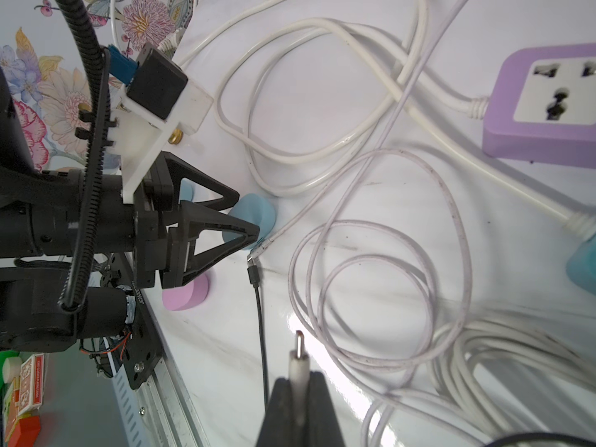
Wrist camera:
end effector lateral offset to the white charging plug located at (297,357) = right: 0.1 inches
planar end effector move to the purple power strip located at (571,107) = right: 5.6 inches and up: 3.2 inches
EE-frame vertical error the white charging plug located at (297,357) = up: 0.7 inches
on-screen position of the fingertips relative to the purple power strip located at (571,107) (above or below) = below
